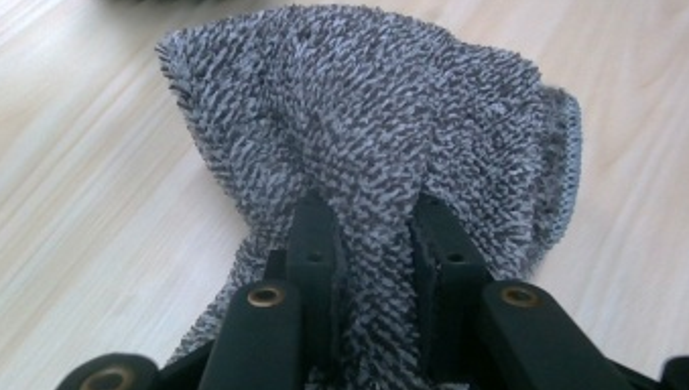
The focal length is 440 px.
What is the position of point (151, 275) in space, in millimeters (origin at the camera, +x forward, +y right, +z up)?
(127, -57, -24)

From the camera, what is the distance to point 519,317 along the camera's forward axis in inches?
2.47

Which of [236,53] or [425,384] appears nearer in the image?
[425,384]

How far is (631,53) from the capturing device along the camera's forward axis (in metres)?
0.183

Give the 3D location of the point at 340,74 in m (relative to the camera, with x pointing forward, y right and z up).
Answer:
(0.100, -0.001, 0.027)

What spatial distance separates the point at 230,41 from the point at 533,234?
8.5 centimetres

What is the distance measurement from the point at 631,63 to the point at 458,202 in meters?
0.135

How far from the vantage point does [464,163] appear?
99 millimetres

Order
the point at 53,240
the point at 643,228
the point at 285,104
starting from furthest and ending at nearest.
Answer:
the point at 643,228 → the point at 53,240 → the point at 285,104

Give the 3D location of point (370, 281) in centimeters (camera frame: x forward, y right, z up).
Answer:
(8.1, 0.5, -1.6)

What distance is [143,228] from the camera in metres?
0.132

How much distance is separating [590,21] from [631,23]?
0.018 meters

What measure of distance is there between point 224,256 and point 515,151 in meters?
0.086

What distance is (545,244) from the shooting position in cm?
10.9

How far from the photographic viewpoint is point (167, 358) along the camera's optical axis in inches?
4.71

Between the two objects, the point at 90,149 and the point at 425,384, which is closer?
the point at 425,384

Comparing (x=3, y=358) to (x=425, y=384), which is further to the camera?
(x=3, y=358)

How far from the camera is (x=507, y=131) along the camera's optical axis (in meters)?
0.105

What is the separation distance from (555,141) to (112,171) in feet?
0.425

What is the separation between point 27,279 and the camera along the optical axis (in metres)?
0.122

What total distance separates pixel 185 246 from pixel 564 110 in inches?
4.46

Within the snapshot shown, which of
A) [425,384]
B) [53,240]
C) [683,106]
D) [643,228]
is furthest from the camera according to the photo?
[683,106]

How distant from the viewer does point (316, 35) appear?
10.3cm
